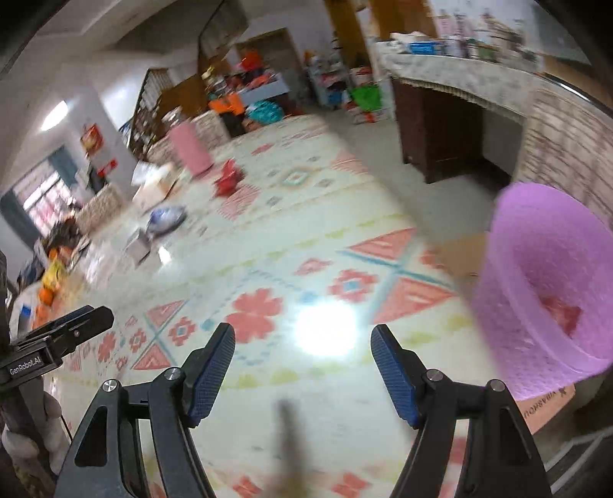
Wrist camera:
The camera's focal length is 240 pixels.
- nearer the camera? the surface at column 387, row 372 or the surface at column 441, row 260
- The surface at column 387, row 372 is closer to the camera.
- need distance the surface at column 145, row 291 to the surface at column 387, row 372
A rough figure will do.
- I'd say 13 inches.
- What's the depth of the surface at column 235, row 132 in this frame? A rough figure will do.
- Somewhere near 93 inches.
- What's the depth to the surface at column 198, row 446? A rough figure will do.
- 5 inches, roughly.
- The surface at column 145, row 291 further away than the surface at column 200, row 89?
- no
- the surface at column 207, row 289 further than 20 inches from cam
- no
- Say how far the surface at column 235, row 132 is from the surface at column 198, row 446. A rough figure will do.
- roughly 114 inches
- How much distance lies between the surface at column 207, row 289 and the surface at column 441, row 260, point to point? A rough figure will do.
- About 9 inches apart.
